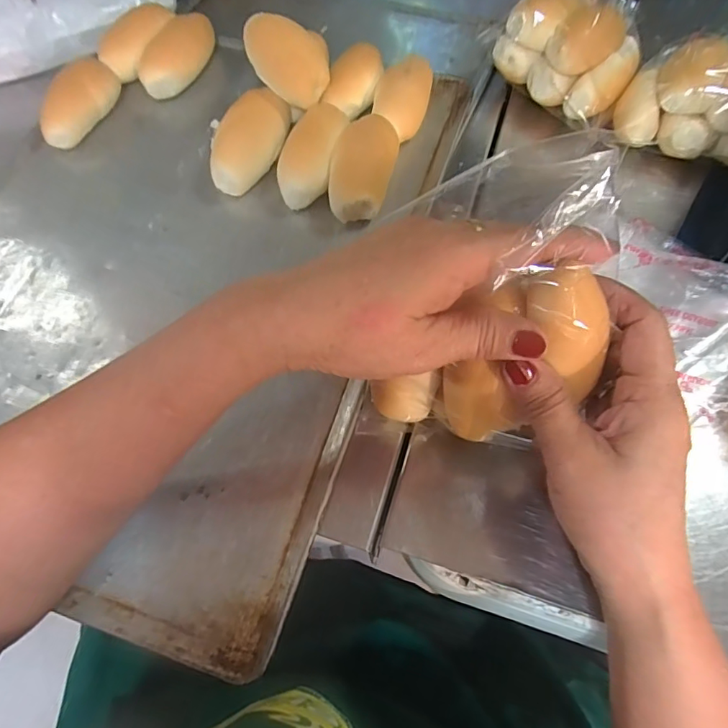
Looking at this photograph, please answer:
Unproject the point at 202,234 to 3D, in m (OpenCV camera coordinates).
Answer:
(-0.118, -0.095, 0.363)

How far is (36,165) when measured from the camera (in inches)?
15.02

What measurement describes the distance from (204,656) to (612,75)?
0.480 metres

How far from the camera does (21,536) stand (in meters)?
0.196

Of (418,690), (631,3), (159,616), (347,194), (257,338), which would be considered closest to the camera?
(257,338)

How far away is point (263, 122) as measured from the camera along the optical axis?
36.2 centimetres

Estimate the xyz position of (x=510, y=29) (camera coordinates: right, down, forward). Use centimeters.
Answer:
(11.6, -26.5, 39.3)

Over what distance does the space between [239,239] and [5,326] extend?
0.538 ft

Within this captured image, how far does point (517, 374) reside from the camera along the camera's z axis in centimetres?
22.6

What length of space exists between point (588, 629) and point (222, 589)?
18.4 centimetres

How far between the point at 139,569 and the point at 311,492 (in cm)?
9.5

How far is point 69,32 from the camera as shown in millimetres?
434

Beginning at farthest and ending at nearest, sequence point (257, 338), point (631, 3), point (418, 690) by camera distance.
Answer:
point (631, 3) → point (418, 690) → point (257, 338)

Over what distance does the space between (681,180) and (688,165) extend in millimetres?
12

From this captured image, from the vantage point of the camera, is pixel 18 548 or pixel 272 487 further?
pixel 272 487

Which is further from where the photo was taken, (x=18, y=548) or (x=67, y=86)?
(x=67, y=86)

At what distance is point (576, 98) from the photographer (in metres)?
0.382

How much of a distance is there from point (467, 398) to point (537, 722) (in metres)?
0.310

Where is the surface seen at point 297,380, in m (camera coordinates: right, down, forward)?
(-0.041, 0.010, 0.304)

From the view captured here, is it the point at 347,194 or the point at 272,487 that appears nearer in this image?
the point at 272,487

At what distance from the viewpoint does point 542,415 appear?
0.220 m

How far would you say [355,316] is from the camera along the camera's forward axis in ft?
0.639

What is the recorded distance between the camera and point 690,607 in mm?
199
